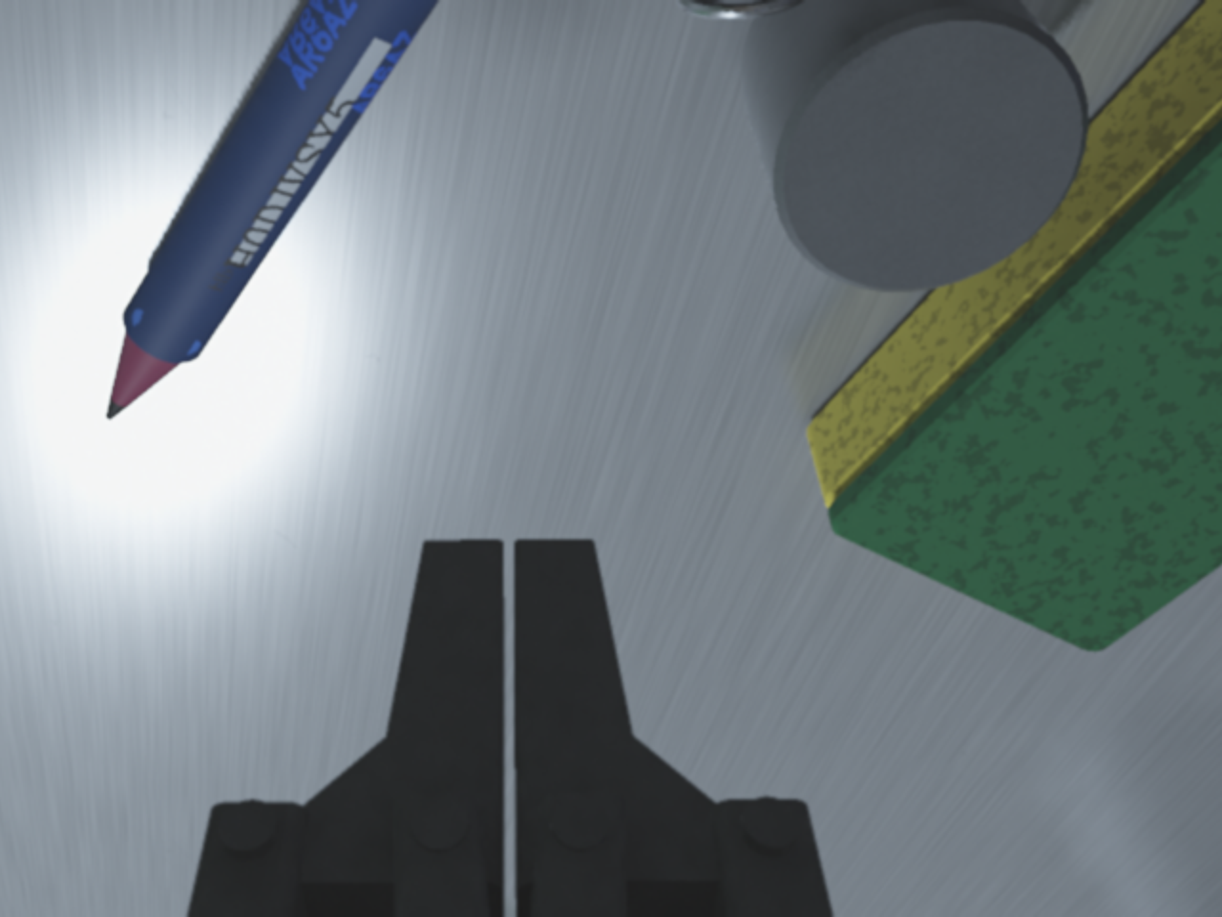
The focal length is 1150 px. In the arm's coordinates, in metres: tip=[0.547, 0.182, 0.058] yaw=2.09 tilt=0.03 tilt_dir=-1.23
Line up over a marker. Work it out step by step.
Marker: at (258, 182)
Going straight down, the gripper lands at: (526, 188)
Offset right in the picture ≈ -0.043 m
Offset up in the picture ≈ 0.009 m
Picture right, in the arm's axes = (cos(yaw), sin(yaw)) = (cos(2.09), sin(2.09)) = (-0.496, 0.868)
Picture up, in the arm's axes = (-sin(yaw), cos(yaw)) = (-0.868, -0.496)
Move = offset right * picture right + offset up * picture up = -0.043 * (-0.496, 0.868) + 0.009 * (-0.868, -0.496) = (0.014, -0.042) m
New position = tip + move = (0.547, 0.182) + (0.014, -0.042) = (0.561, 0.140) m
Distance to move = sqrt(0.014^2 + (-0.042)^2) = 0.044 m
Lined up before moving (within 0.02 m)? 0.044 >= 0.02, so no
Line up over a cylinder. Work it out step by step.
Cylinder: at (911, 134)
Going straight down, the gripper lands at: (526, 188)
Offset right in the picture ≈ 0.052 m
Offset up in the picture ≈ 0.028 m
Picture right, in the arm's axes = (cos(yaw), sin(yaw)) = (cos(2.09), sin(2.09)) = (-0.496, 0.868)
Picture up, in the arm's axes = (-sin(yaw), cos(yaw)) = (-0.868, -0.496)
Move = offset right * picture right + offset up * picture up = 0.052 * (-0.496, 0.868) + 0.028 * (-0.868, -0.496) = (-0.050, 0.031) m
New position = tip + move = (0.547, 0.182) + (-0.050, 0.031) = (0.497, 0.213) m
Distance to move = sqrt((-0.050)^2 + 0.031^2) = 0.059 m
Lined up before moving (within 0.02 m)? 0.059 >= 0.02, so no
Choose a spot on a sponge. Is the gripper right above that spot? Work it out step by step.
Sponge: at (1117, 354)
Going straight down, the gripper lands at: (526, 188)
Offset right in the picture ≈ 0.096 m
Offset up in the picture ≈ -0.012 m
Picture right, in the arm's axes = (cos(yaw), sin(yaw)) = (cos(2.09), sin(2.09)) = (-0.496, 0.868)
Picture up, in the arm's axes = (-sin(yaw), cos(yaw)) = (-0.868, -0.496)
Move = offset right * picture right + offset up * picture up = 0.096 * (-0.496, 0.868) + (-0.012) * (-0.868, -0.496) = (-0.037, 0.089) m
New position = tip + move = (0.547, 0.182) + (-0.037, 0.089) = (0.510, 0.271) m
Distance to move = sqrt((-0.037)^2 + 0.089^2) = 0.096 m
Lined up (within 0.02 m)? 0.096 >= 0.02, so no
